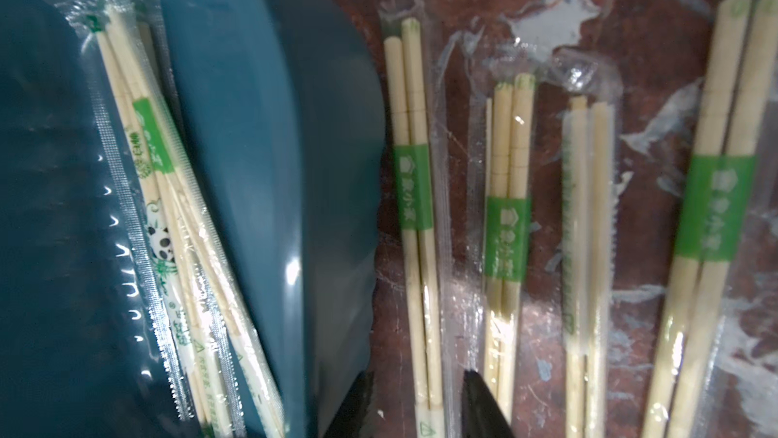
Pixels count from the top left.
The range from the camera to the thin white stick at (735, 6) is 77 millimetres.
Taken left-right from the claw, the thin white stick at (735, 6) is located 74 millimetres to the right.
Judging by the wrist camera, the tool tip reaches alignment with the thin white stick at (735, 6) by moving up.
